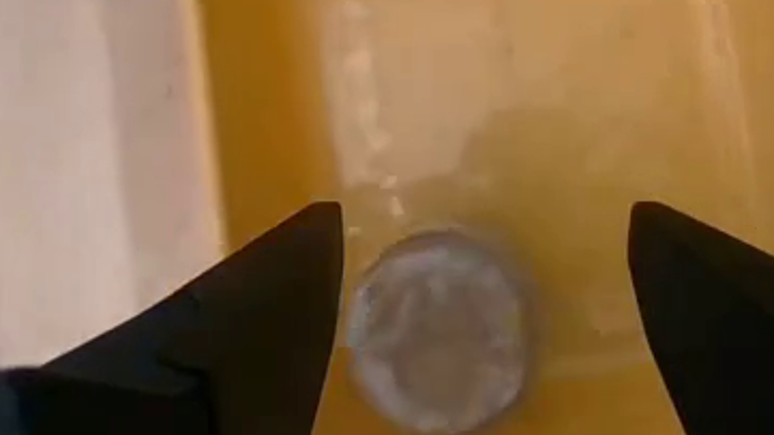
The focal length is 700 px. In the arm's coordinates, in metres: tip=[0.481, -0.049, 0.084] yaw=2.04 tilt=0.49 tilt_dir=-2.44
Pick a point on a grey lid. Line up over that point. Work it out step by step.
Grey lid: at (442, 331)
Where the gripper would land: (489, 236)
Error right in the image ≈ -0.009 m
Error up in the image ≈ -0.018 m
Image right, in the arm's axes = (cos(yaw), sin(yaw)) = (cos(2.04), sin(2.04)) = (-0.452, 0.892)
Image up, in the arm's axes = (-sin(yaw), cos(yaw)) = (-0.892, -0.452)
Move = error right × image right + error up × image up = -0.009 × (-0.452, 0.892) + (-0.018) × (-0.892, -0.452) = (0.020, 0.000) m
Goal = tip + move = (0.481, -0.049) + (0.020, 0.000) = (0.501, -0.049) m
Length of the move = √(0.020² + 0.000²) = 0.02000 m
Lined up before moving (within 0.02 m)? 0.02000 ≥ 0.02, so no
